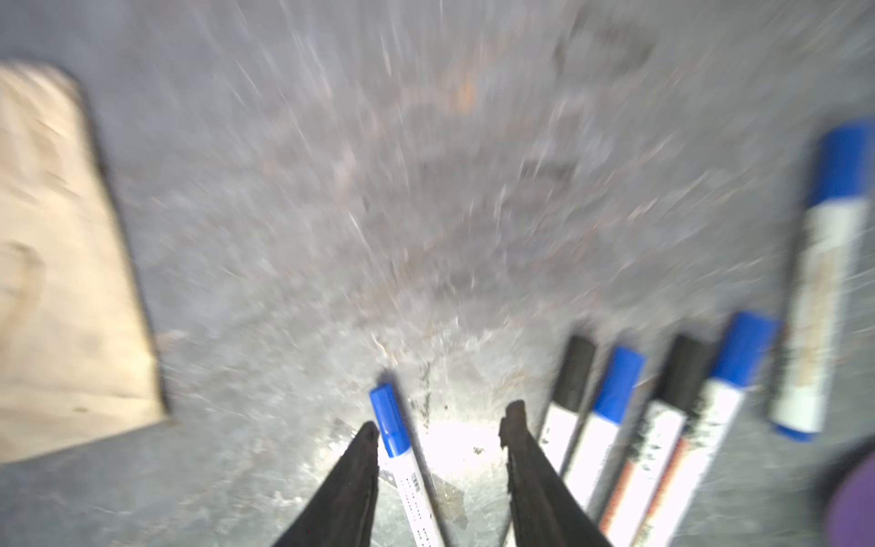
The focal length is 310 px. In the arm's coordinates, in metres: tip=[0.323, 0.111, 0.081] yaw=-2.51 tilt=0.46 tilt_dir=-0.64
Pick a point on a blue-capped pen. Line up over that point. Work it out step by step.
Blue-capped pen: pixel (402, 455)
Where the gripper would land: (459, 355)
Offset right in the image ≈ -0.031 m
Offset up in the image ≈ -0.051 m
Image right, in the arm's axes = (cos(yaw), sin(yaw)) = (cos(-2.51), sin(-2.51)) = (-0.807, -0.590)
Image up, in the arm's axes = (-sin(yaw), cos(yaw)) = (0.590, -0.807)
Move = offset right × image right + offset up × image up = -0.031 × (-0.807, -0.590) + (-0.051) × (0.590, -0.807) = (-0.005, 0.059) m
Target = tip + move = (0.323, 0.111) + (-0.005, 0.059) = (0.318, 0.170) m
Distance to move = √((-0.005)² + 0.059²) = 0.059 m
Lined up before moving (within 0.02 m)? 0.059 ≥ 0.02, so no
